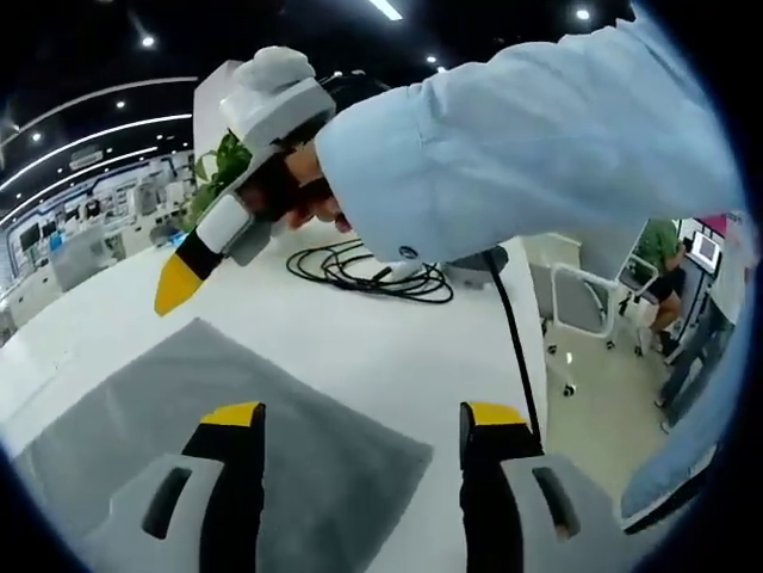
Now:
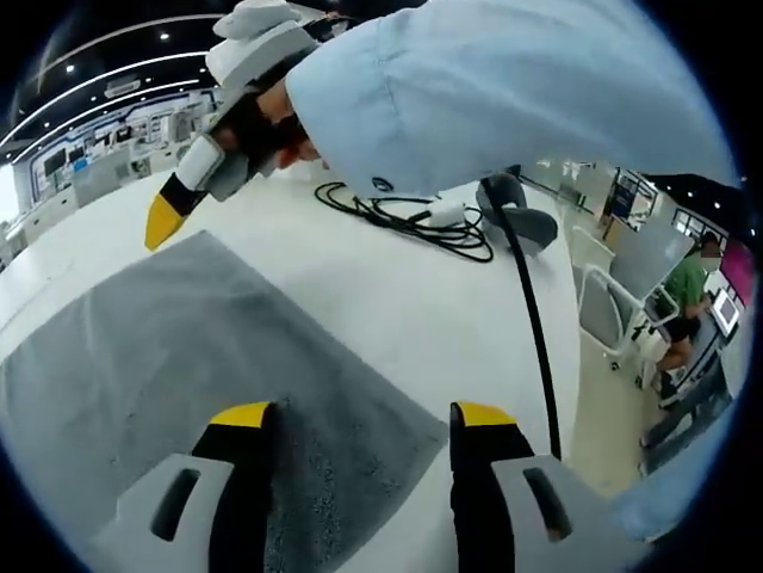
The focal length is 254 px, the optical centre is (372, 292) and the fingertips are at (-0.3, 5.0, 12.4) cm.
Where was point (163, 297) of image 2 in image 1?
[176, 383]
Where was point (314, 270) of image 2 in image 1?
[301, 344]
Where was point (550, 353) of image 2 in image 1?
[526, 363]
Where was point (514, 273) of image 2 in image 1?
[476, 304]
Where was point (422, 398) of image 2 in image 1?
[408, 430]
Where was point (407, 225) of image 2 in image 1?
[372, 284]
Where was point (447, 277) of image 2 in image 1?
[414, 324]
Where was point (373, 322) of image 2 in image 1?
[357, 379]
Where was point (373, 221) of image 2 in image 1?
[342, 286]
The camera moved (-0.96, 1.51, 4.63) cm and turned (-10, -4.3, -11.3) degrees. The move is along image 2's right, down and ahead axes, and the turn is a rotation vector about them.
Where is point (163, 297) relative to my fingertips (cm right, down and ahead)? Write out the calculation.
In image 1: (176, 383)
Lens distortion: too large to triangulate
Depth ≈ 17.3 cm
Right of the camera ≈ -19.0 cm
Down from the camera ≈ 0.5 cm
Offset = (right, down, depth) − fingertips = (-19.0, 0.5, 17.3) − (-0.3, 5.0, 12.4) = (-18.7, -4.5, 4.9) cm
Is that point where the fingertips would close? no
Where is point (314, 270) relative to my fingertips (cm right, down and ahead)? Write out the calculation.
In image 1: (301, 344)
Lens distortion: too large to triangulate
Depth ≈ 23.8 cm
Right of the camera ≈ -5.6 cm
Down from the camera ≈ -2.1 cm
Offset = (right, down, depth) − fingertips = (-5.6, -2.1, 23.8) − (-0.3, 5.0, 12.4) = (-5.3, -7.1, 11.4) cm
Is that point where the fingertips would close? no
